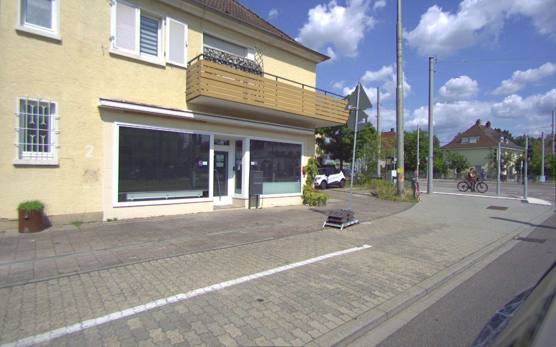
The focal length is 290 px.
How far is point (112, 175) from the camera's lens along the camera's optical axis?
7650mm

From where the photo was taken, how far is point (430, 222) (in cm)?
841

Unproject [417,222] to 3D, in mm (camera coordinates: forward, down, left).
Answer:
(8328, 1469, -4142)

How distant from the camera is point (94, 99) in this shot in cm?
739

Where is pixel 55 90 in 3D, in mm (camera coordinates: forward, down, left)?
(6888, -1831, 5248)

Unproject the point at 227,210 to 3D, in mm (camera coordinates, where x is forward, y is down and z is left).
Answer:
(9753, 1335, 1603)

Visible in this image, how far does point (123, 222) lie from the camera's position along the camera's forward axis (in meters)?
7.41

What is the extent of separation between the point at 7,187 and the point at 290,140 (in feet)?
28.5

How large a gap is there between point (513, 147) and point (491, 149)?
208 inches

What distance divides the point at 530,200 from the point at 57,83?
67.5 feet

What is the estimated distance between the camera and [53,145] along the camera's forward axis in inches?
275

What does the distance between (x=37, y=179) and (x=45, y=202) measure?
1.77ft

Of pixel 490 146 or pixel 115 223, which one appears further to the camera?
pixel 490 146

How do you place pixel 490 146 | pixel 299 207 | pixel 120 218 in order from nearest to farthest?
pixel 120 218 → pixel 299 207 → pixel 490 146

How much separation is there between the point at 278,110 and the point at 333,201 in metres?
5.59

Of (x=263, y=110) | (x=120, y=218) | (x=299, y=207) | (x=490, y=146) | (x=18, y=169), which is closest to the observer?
(x=18, y=169)

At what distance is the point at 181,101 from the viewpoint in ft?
29.1

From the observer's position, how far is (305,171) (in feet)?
40.5

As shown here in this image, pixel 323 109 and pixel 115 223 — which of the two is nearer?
pixel 115 223

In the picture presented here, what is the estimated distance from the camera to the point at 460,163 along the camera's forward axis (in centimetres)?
5315

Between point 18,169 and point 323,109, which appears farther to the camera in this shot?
point 323,109

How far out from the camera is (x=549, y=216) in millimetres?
10069

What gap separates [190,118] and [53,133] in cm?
348
